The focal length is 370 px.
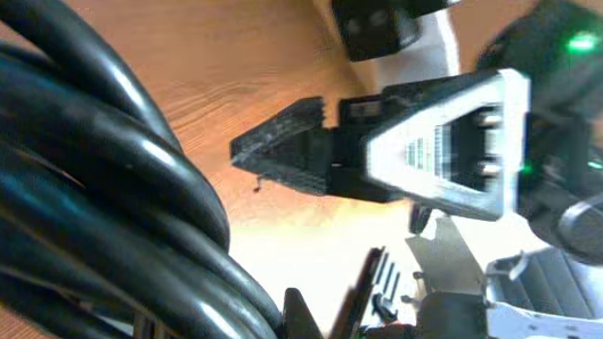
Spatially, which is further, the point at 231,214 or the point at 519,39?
the point at 231,214

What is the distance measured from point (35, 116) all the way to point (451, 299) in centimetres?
43.0

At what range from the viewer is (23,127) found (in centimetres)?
6.0

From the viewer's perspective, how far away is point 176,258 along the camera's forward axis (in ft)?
0.221

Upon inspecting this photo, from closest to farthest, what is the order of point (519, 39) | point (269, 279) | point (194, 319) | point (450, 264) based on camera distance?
point (194, 319), point (519, 39), point (269, 279), point (450, 264)

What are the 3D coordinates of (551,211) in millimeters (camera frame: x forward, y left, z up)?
(248, -161, -27)

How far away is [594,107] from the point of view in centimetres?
23.2

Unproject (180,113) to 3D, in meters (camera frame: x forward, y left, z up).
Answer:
(0.399, 0.132, 0.062)

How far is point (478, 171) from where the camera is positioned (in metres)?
0.164

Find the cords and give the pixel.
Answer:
(83,199)

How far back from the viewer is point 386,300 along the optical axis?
51.3cm

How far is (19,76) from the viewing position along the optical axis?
5.8 centimetres

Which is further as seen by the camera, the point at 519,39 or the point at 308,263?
the point at 308,263

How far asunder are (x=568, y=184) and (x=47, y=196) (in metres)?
0.282

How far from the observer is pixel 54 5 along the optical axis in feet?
0.205

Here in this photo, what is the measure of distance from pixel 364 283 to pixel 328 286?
9.0 centimetres

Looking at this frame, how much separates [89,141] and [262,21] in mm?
611

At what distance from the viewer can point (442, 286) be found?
8.675ft
